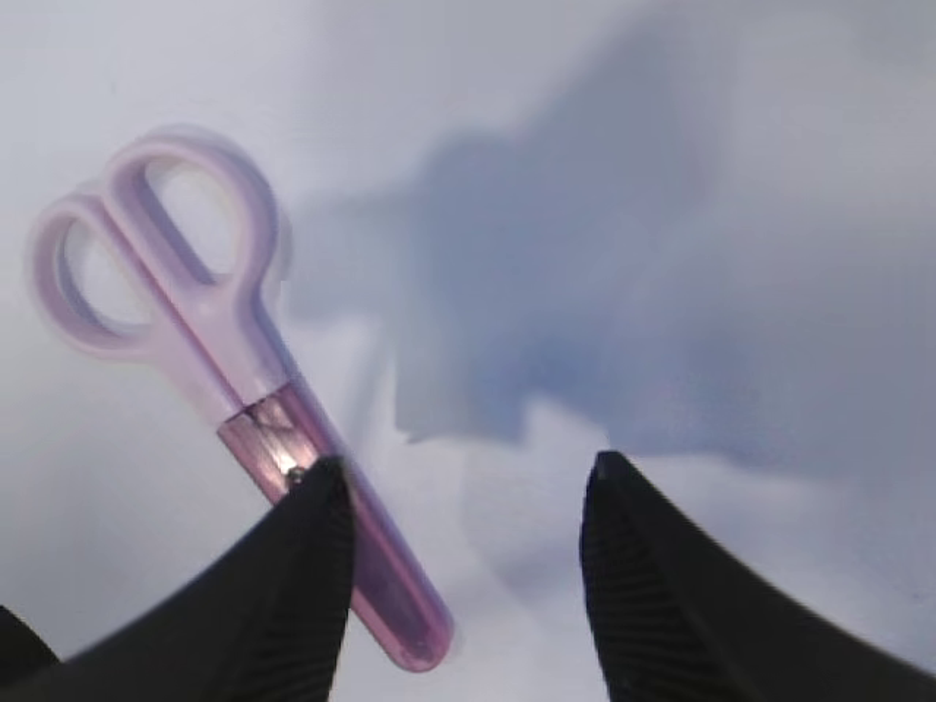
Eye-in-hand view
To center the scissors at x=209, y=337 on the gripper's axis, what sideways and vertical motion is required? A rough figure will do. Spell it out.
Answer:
Left five centimetres; up one centimetre
